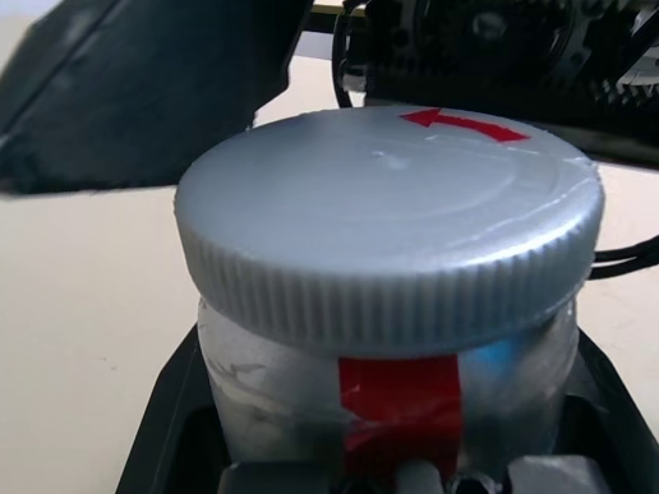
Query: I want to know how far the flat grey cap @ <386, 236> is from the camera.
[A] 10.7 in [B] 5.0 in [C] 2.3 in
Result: C
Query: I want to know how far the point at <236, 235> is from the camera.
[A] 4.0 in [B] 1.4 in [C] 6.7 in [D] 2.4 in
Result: D
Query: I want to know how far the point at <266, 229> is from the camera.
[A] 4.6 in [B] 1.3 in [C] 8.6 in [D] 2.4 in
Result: D
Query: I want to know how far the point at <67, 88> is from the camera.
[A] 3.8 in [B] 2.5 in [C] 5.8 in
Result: B
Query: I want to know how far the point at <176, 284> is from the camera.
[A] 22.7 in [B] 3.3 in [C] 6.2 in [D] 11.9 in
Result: D
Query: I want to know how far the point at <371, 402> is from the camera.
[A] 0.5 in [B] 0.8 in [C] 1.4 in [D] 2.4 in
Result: D
